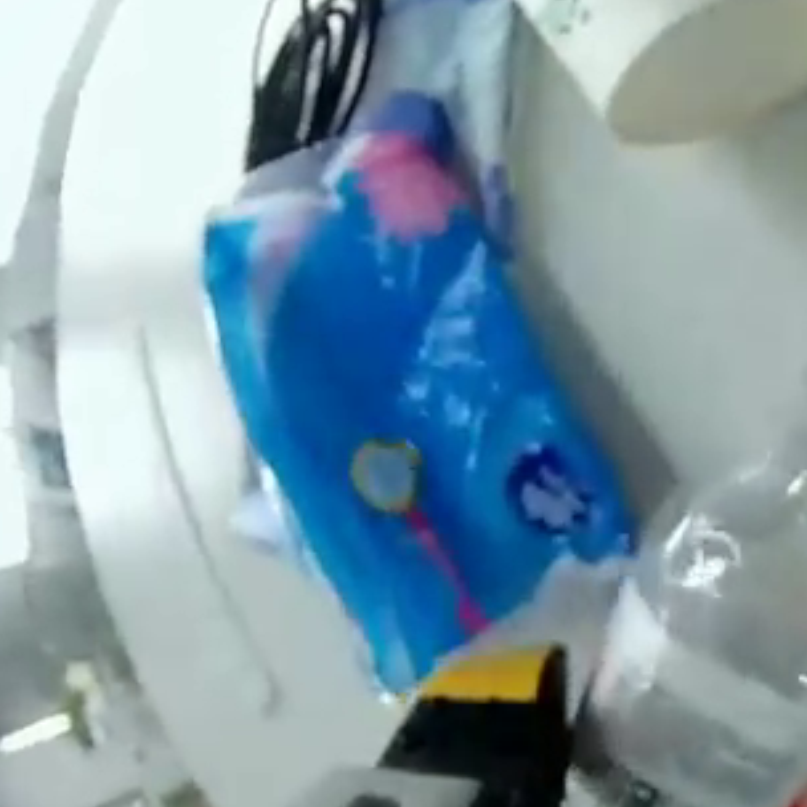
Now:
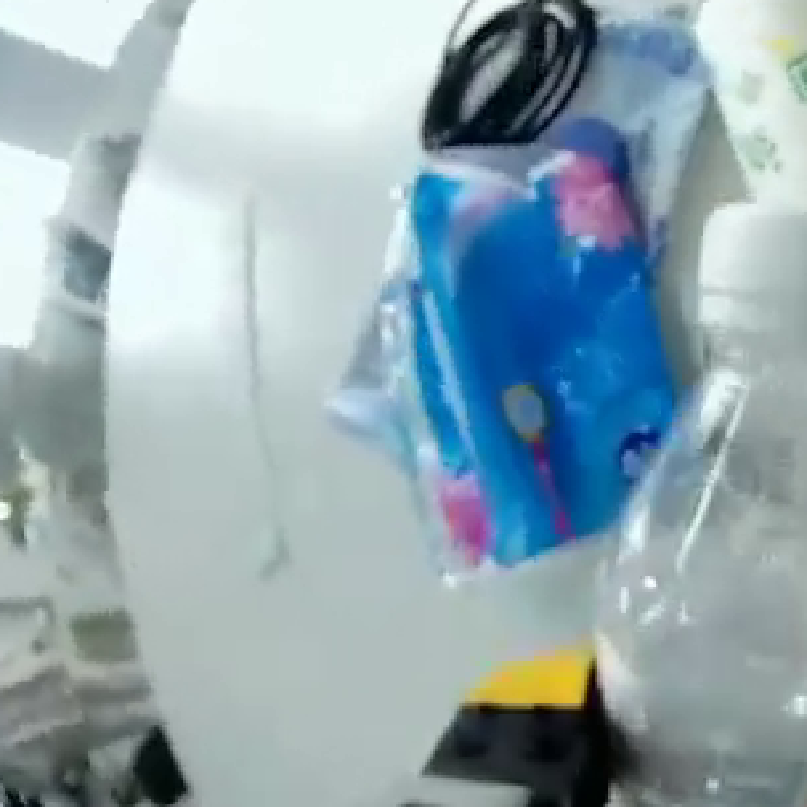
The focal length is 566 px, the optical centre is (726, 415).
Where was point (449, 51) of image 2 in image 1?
[256, 97]
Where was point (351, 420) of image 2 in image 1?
[256, 535]
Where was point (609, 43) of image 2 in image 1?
[397, 6]
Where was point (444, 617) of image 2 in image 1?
hidden
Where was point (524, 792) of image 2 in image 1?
on the gripper
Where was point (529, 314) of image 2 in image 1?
[362, 347]
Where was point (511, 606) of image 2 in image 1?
hidden
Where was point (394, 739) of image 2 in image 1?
out of view
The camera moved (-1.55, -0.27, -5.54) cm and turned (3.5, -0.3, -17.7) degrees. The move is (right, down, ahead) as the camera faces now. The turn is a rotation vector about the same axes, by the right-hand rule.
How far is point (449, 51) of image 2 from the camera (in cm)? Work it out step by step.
Match in image 1: (256, 97)
Lens distortion: too large to triangulate
Depth ≈ 22.1 cm
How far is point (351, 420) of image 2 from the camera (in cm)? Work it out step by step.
Match in image 1: (256, 535)
Lens distortion: too large to triangulate
Depth ≈ 19.6 cm
